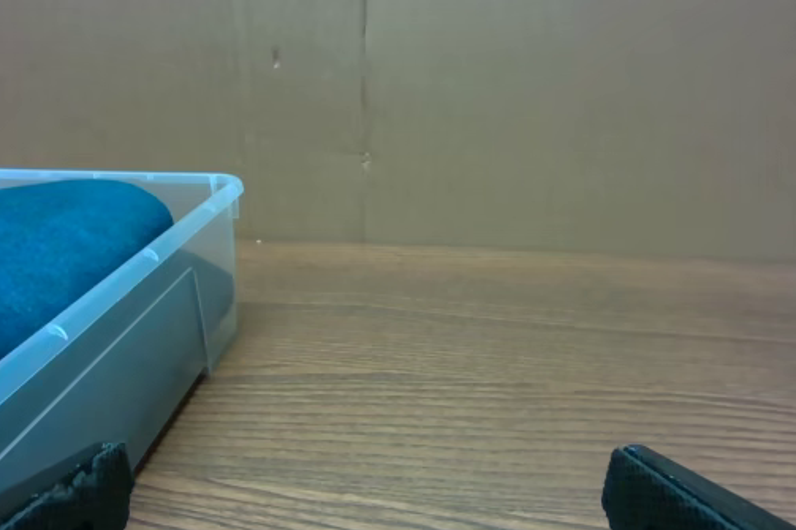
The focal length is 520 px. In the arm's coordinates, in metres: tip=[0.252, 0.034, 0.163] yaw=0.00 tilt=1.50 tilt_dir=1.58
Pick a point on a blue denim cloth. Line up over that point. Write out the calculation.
Blue denim cloth: at (29, 242)
Spot straight below the gripper: below the image
Offset right in the image ≈ -0.206 m
Offset up in the image ≈ 0.212 m
Image right, in the arm's axes = (cos(yaw), sin(yaw)) = (cos(0.00), sin(0.00)) = (1.000, 0.000)
Image up, in the arm's axes = (-sin(yaw), cos(yaw)) = (0.000, 1.000)
Move = offset right × image right + offset up × image up = -0.206 × (1.000, 0.000) + 0.212 × (0.000, 1.000) = (-0.206, 0.212) m
Target = tip + move = (0.252, 0.034) + (-0.206, 0.212) = (0.046, 0.246) m
Distance to move = √((-0.206)² + 0.212²) = 0.296 m
Lined up before the move (within 0.02 m)? 0.296 ≥ 0.02, so no
